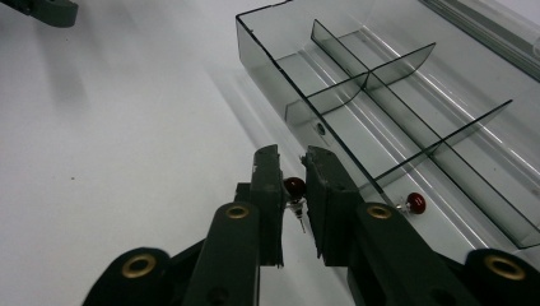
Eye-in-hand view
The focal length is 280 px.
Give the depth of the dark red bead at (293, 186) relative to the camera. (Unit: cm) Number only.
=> 9.5
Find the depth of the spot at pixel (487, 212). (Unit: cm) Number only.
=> 14.3
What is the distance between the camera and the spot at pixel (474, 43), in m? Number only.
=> 0.167
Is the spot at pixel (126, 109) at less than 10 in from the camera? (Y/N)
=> Y
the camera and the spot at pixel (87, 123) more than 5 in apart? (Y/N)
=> Y
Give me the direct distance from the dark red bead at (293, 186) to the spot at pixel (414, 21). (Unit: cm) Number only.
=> 17.3
